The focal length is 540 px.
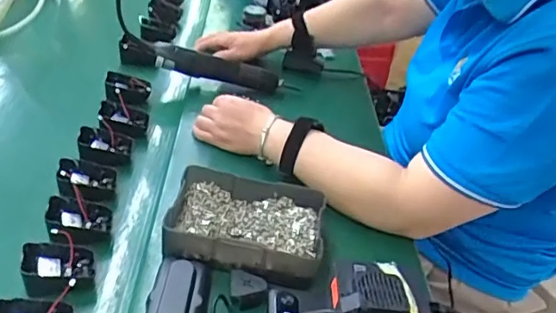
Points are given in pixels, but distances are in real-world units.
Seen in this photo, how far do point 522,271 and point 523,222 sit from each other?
3.29 inches

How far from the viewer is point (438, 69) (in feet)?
2.428

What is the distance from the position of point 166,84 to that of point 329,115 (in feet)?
0.899

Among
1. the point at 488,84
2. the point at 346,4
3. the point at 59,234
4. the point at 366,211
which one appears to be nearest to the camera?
the point at 59,234

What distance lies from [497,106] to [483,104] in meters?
0.016

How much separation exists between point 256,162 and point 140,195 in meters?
0.157

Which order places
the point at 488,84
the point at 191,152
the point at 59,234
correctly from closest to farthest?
the point at 59,234
the point at 488,84
the point at 191,152

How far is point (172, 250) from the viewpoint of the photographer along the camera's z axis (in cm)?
53.6

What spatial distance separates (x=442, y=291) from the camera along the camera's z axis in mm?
752

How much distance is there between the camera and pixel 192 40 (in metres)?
1.025

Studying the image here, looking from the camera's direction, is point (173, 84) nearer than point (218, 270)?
No

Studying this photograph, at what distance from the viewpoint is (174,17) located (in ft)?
3.577

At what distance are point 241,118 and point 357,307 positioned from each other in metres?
0.333

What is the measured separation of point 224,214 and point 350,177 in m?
0.153

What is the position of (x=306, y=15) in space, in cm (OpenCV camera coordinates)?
(4.5, -23.0, 91.1)

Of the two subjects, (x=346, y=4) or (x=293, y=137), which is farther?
(x=346, y=4)

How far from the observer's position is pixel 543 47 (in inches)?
21.56

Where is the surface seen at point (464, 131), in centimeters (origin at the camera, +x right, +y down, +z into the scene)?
(19.3, -2.5, 58.8)

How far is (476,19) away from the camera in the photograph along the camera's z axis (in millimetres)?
668

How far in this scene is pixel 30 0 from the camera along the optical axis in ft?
3.659

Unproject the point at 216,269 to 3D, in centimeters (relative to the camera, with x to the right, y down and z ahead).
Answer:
(-6.2, 11.3, 53.6)

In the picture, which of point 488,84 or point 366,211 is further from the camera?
point 366,211

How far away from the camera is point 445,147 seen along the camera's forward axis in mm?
595
